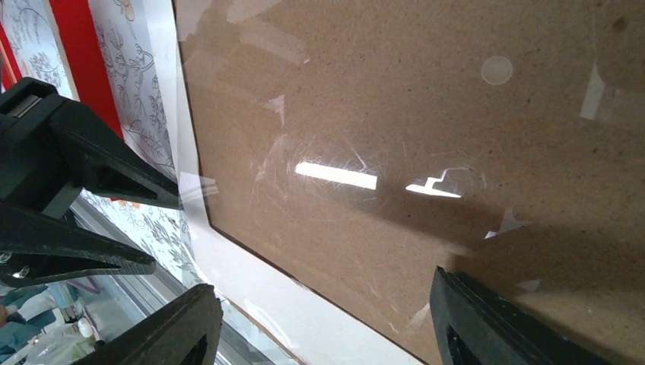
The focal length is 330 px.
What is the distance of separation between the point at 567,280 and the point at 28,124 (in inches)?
8.64

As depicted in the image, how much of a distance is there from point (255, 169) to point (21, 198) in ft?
0.44

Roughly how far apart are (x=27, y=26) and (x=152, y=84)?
10.28 inches

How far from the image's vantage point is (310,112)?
0.10 m

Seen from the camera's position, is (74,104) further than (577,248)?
Yes

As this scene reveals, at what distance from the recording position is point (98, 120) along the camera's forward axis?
175 mm

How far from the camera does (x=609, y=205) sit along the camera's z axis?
0.06 m

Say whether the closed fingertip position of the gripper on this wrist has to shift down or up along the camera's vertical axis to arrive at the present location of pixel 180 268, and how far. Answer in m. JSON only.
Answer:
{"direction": "down", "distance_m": 0.032}

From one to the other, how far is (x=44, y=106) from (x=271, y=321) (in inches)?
6.34

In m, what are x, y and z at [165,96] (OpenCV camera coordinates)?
(-0.078, -0.043, 0.160)

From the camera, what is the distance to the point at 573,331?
7.3 cm

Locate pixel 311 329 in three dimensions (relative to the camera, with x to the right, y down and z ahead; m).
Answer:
(-0.006, 0.065, 0.147)

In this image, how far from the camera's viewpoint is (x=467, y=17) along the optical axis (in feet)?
0.21

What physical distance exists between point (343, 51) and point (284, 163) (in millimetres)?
47

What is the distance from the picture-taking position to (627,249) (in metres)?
0.06

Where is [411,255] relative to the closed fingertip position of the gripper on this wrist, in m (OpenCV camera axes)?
(0.024, -0.013, 0.000)

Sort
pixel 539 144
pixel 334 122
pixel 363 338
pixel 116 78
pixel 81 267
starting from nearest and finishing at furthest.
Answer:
pixel 539 144
pixel 334 122
pixel 363 338
pixel 81 267
pixel 116 78

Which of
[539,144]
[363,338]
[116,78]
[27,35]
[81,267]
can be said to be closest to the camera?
[539,144]

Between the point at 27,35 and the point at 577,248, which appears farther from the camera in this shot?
the point at 27,35

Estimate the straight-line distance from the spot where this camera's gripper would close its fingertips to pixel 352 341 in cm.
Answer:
4.5

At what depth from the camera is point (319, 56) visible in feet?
0.30

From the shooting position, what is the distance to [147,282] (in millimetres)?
324

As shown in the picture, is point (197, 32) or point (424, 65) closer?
point (424, 65)

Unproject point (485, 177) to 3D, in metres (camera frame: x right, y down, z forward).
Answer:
(0.037, -0.002, 0.074)

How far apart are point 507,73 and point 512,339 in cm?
5.1

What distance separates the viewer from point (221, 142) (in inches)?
5.61

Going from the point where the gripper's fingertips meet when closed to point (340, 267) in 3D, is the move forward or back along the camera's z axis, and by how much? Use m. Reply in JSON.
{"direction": "forward", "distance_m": 0.024}
